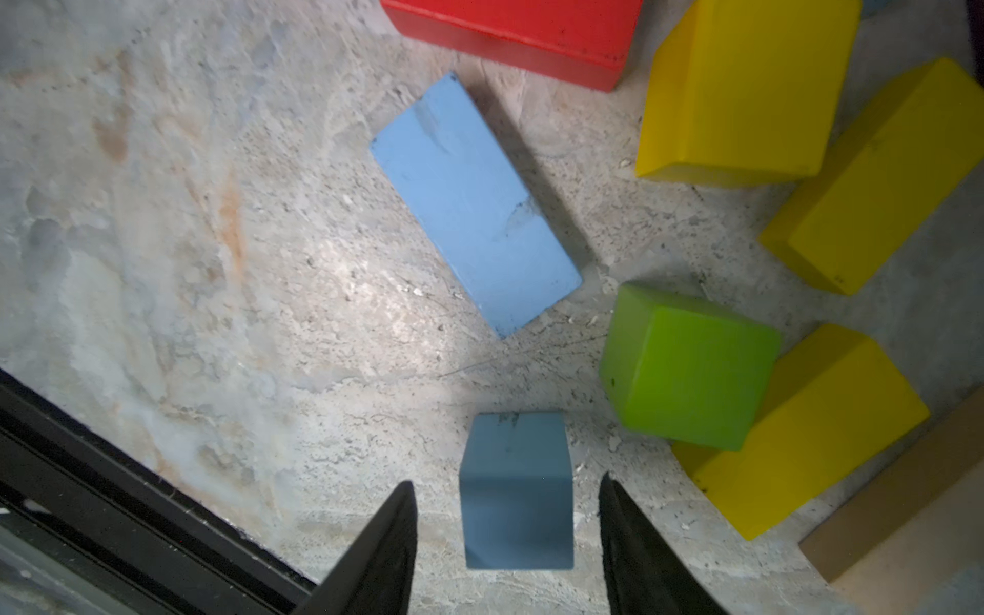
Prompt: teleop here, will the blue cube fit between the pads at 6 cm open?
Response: yes

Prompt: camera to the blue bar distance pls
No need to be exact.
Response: about 9 cm

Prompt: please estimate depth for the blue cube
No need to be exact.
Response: about 9 cm

